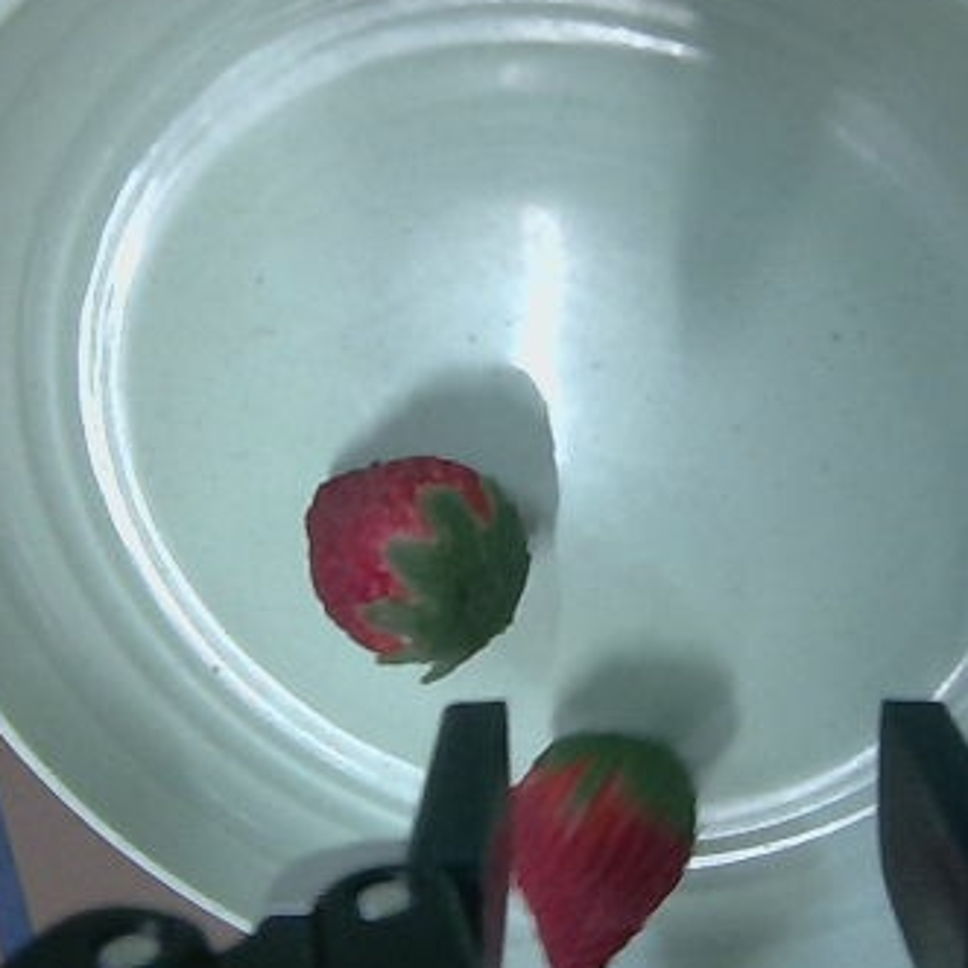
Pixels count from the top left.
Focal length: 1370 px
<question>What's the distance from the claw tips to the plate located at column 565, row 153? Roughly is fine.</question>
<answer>About 81 mm.</answer>
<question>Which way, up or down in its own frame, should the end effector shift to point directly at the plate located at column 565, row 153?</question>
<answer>Up.</answer>
